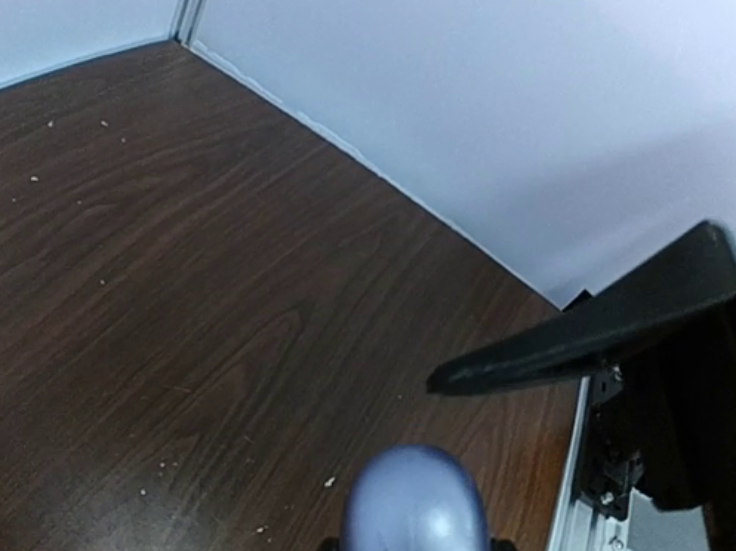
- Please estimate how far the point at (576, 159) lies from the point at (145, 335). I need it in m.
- Around 0.497 metres.
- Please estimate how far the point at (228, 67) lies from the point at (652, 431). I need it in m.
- Around 0.724 metres.
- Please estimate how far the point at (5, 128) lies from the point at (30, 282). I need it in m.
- Around 0.205 metres.
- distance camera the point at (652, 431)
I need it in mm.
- Around 131 millimetres.
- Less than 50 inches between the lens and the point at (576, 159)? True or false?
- True.
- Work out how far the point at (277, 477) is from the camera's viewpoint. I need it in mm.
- Around 305 millimetres.
